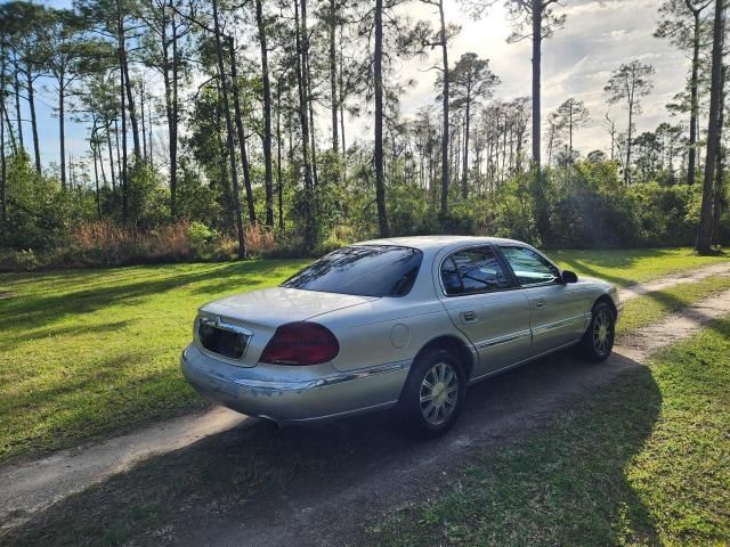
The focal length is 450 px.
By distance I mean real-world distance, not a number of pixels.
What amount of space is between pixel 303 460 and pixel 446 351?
1.38 metres

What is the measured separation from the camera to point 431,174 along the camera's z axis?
54.3 m

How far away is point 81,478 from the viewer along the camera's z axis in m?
3.24

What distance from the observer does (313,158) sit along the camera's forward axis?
22.3m

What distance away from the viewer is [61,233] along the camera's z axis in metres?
19.6

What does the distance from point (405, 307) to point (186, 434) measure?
2.23 m

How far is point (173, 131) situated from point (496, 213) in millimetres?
18909

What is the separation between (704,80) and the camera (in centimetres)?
2138

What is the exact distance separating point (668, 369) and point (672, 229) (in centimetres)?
2420

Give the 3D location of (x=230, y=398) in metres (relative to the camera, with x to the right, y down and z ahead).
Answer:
(-0.93, 0.87, 3.12)

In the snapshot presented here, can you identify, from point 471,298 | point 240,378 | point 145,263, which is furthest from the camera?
point 145,263

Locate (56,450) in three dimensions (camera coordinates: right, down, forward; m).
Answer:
(-2.52, 1.45, 3.67)

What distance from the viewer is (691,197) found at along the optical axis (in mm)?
25406

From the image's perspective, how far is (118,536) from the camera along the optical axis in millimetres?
2568

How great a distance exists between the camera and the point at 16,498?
301 centimetres

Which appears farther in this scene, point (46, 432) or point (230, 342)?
point (46, 432)

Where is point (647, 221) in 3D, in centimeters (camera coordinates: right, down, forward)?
(1493, -274, 2378)

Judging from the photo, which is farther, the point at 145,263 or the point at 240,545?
the point at 145,263

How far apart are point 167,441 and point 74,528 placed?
3.63 ft

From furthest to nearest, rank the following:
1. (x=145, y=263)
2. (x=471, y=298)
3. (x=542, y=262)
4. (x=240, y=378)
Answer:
1. (x=145, y=263)
2. (x=542, y=262)
3. (x=471, y=298)
4. (x=240, y=378)

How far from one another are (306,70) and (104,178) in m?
26.0

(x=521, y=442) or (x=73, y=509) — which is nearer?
(x=73, y=509)

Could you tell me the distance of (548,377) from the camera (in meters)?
4.94
